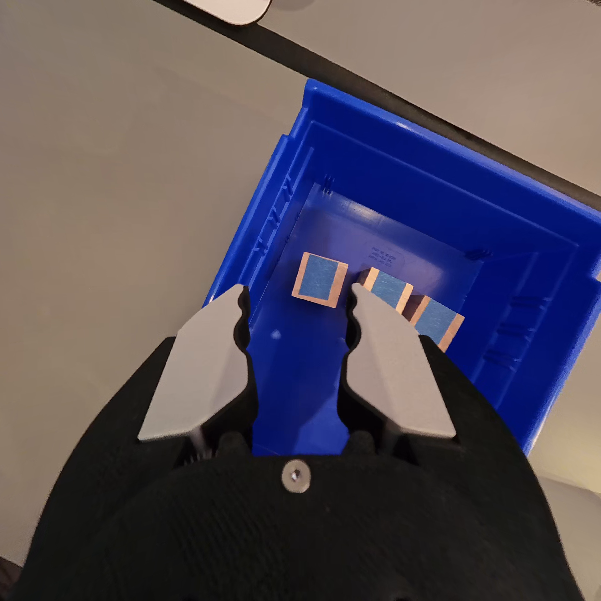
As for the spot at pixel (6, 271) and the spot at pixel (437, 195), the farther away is the spot at pixel (6, 271).
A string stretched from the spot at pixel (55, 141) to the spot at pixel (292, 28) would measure 25.6 cm.
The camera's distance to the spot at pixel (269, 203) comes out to 16.7 cm.
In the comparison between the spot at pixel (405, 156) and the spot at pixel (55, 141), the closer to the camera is the spot at pixel (405, 156).
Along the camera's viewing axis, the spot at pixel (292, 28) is 24.2 cm out.
